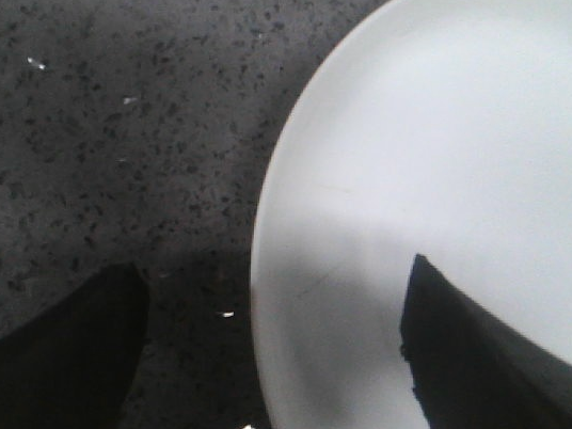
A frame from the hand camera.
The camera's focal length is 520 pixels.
- Next: the surface at (566, 385) or the surface at (233, 89), which is closer to the camera?
= surface at (566, 385)
- So how far away from us is the surface at (89, 149) in this picture? Measure in inches. Leave out the unit.
= 5.5
- Depth reading at the surface at (197, 126)? Measure in inches. Leave out the unit.
= 5.8
- Between the surface at (550, 384) and the surface at (187, 114), which is nearer the lens?
= surface at (550, 384)
- What depth would a depth sensor at the camera report for the surface at (154, 403)? Measure in inches. Leave out the unit.
= 5.4
- Based on this photo, what's the distance between the surface at (154, 403) and the surface at (566, 385)? Measure in inches. Leave out the unit.
= 3.9
